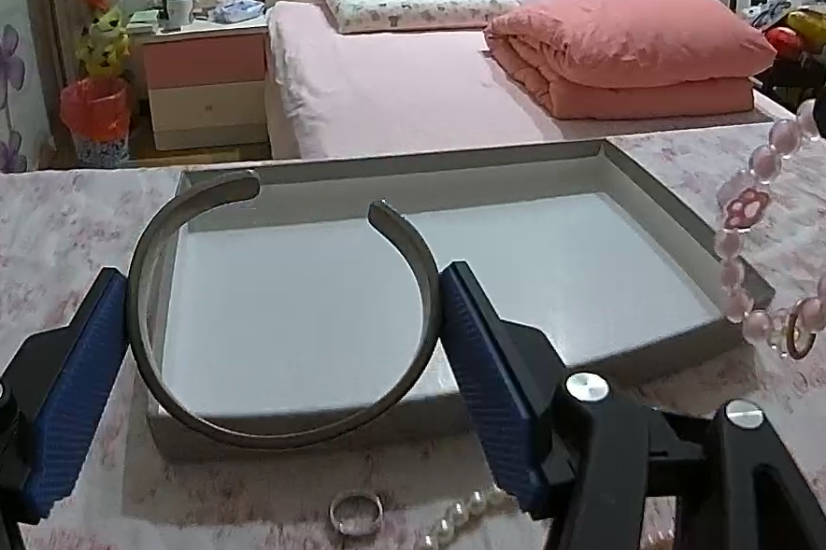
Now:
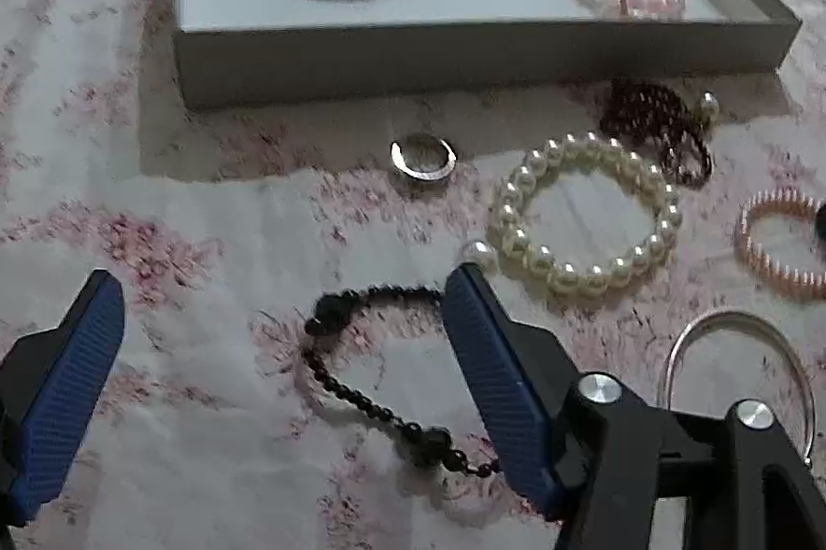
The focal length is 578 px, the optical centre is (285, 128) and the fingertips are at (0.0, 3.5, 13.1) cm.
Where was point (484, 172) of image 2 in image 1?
[412, 521]
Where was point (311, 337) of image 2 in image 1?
out of view
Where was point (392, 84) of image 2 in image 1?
[343, 443]
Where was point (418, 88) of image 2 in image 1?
[365, 443]
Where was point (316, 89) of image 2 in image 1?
[271, 452]
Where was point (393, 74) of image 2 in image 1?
[338, 440]
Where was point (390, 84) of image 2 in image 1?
[340, 443]
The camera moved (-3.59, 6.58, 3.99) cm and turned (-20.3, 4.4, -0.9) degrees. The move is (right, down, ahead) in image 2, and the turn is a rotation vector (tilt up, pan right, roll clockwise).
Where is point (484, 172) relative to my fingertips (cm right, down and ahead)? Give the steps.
In image 1: (412, 521)
Lens distortion: too large to triangulate
Depth ≈ 18.7 cm
Right of the camera ≈ 6.7 cm
Down from the camera ≈ 1.5 cm
Offset = (right, down, depth) - fingertips = (6.7, 1.5, 18.7) - (0.0, 3.5, 13.1) = (6.7, -2.0, 5.6) cm
Between the fingers? no
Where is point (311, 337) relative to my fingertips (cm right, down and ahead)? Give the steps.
In image 1: out of view, so can't triangulate
Depth ≈ 14.3 cm
Right of the camera ≈ 0.7 cm
Down from the camera ≈ 5.4 cm
Offset = (right, down, depth) - fingertips = (0.7, 5.4, 14.3) - (0.0, 3.5, 13.1) = (0.7, 1.9, 1.2) cm
Between the fingers? no
